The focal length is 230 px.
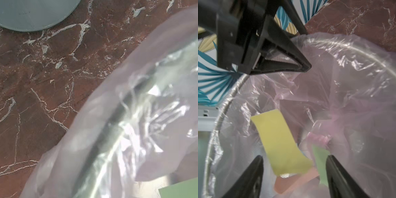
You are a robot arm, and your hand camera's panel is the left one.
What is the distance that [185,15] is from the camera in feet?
0.336

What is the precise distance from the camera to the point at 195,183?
244 mm

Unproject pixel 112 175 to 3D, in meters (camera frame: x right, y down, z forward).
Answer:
(0.004, 0.023, 0.074)

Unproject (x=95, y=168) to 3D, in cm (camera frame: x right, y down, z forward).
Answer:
(-0.2, 2.1, 7.3)

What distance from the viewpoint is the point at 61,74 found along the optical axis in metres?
0.354

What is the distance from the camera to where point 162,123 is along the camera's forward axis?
0.086m

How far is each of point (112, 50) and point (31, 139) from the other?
183 millimetres

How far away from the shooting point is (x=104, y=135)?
0.250 feet

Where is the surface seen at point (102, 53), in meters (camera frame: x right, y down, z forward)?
(0.001, -0.067, 0.379)

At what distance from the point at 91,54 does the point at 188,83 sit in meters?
0.296

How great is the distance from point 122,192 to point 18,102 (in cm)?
28.3

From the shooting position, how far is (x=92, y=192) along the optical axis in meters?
0.071

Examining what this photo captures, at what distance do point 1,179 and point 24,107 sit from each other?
0.104 m

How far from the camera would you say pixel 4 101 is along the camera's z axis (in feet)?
1.053

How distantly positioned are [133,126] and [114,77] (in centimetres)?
2.0

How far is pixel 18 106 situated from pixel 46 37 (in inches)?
4.37

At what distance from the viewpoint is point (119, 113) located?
79 mm

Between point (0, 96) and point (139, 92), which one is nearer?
point (139, 92)

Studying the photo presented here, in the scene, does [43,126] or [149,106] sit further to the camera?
[43,126]

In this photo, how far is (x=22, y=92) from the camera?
331 millimetres
